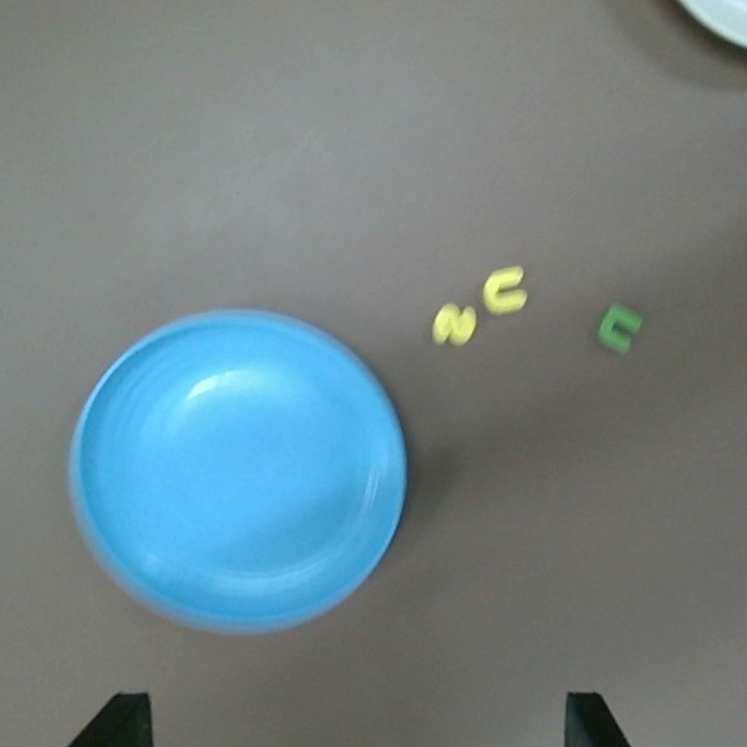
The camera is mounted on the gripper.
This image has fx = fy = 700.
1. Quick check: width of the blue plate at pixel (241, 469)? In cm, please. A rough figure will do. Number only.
20
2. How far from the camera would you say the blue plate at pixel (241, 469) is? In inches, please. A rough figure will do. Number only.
17
